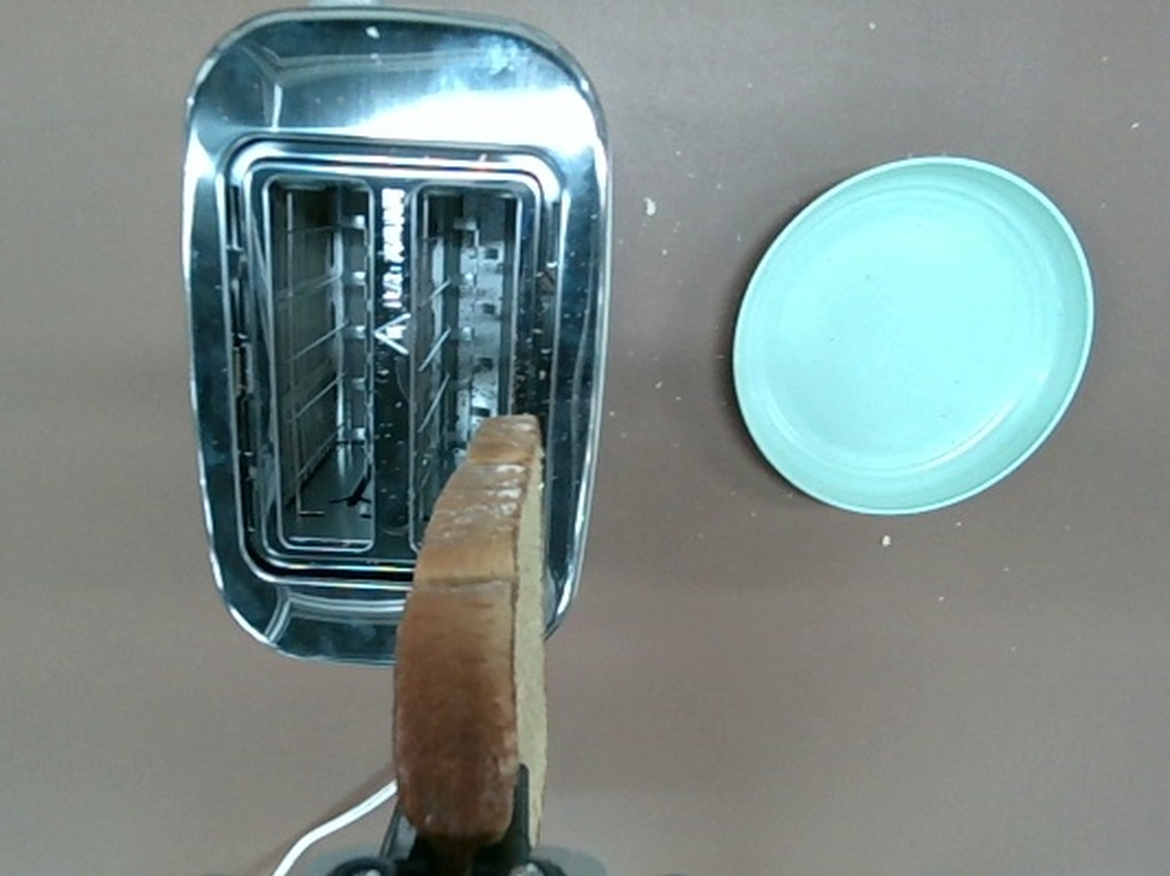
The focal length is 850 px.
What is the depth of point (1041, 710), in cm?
57.2
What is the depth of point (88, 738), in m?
0.577
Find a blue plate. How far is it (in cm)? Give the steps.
Location: (914, 334)
Edge pixels: (779, 469), (1047, 201)
Size in pixels = sqrt((1047 - 779)^2 + (469 - 201)^2) = 379 px
Physical size ≈ 19.7 cm
Depth = focal length * physical size / size in pixels = 850 * 19.7 / 379 = 44.2 cm
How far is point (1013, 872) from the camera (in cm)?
61.8
